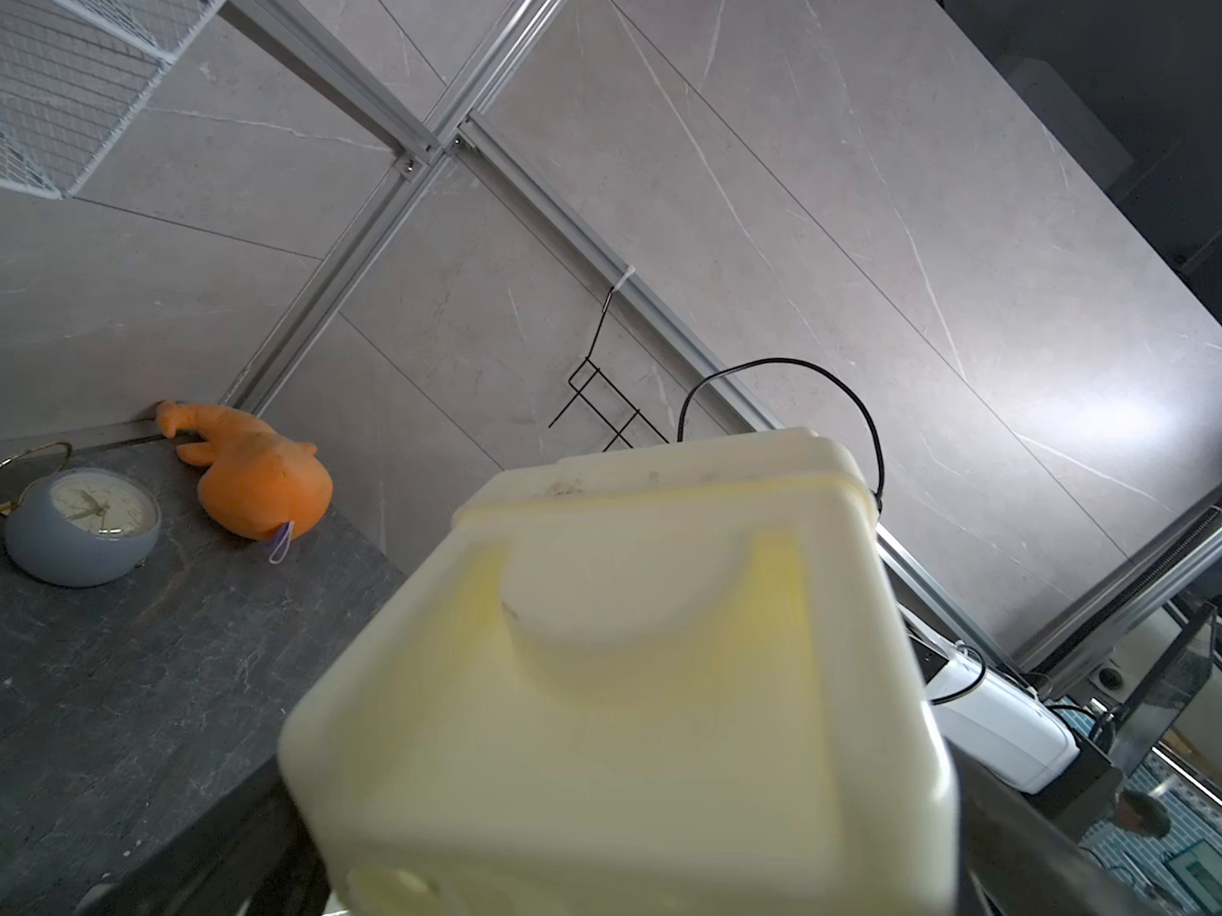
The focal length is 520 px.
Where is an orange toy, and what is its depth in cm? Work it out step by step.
Location: (267, 483)
Edges: (157, 407), (318, 520)
Size in pixels = √((318 - 157)² + (520 - 407)²) = 197 px
Actual size ≈ 22.1 cm
Distance from the camera = focal length · actual size / size in pixels = 520 · 22.1 / 197 = 58.3 cm
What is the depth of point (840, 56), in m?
0.613
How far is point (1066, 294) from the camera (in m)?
0.625
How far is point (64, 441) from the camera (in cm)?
48.4
